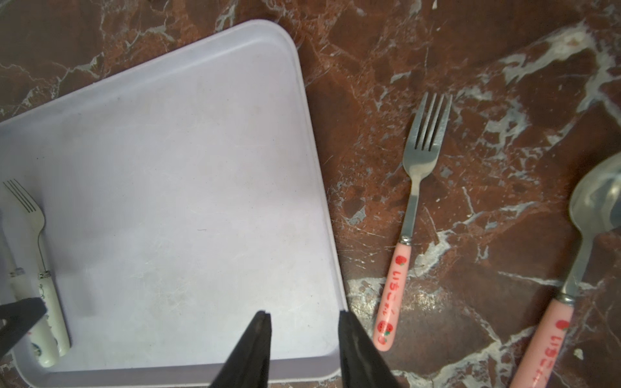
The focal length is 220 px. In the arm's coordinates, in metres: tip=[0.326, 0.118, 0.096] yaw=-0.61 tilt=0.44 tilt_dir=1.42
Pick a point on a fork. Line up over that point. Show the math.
Fork: at (423, 144)
Where the gripper would land: (328, 253)
Gap right in the picture ≈ 0.070 m
Gap up in the picture ≈ 0.081 m
Picture right, in the arm's axes = (cos(yaw), sin(yaw)) = (cos(-0.61), sin(-0.61)) = (0.820, -0.573)
Picture up, in the arm's axes = (-sin(yaw), cos(yaw)) = (0.573, 0.820)
Move = gap right × picture right + gap up × picture up = 0.070 × (0.820, -0.573) + 0.081 × (0.573, 0.820) = (0.104, 0.026) m
Target = tip + move = (0.326, 0.118) + (0.104, 0.026) = (0.430, 0.144) m
Distance to move = √(0.104² + 0.026²) = 0.107 m
Lined up already (within 0.02 m)? 0.107 ≥ 0.02, so no
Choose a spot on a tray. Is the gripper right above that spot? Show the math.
Tray: at (167, 165)
Where the gripper would land: (328, 253)
Gap right in the picture ≈ -0.152 m
Gap up in the picture ≈ 0.067 m
Picture right, in the arm's axes = (cos(yaw), sin(yaw)) = (cos(-0.61), sin(-0.61)) = (0.820, -0.573)
Picture up, in the arm's axes = (-sin(yaw), cos(yaw)) = (0.573, 0.820)
Move = gap right × picture right + gap up × picture up = -0.152 × (0.820, -0.573) + 0.067 × (0.573, 0.820) = (-0.086, 0.142) m
Target = tip + move = (0.326, 0.118) + (-0.086, 0.142) = (0.240, 0.260) m
Distance to move = √((-0.086)² + 0.142²) = 0.166 m
Lined up (within 0.02 m)? 0.166 ≥ 0.02, so no
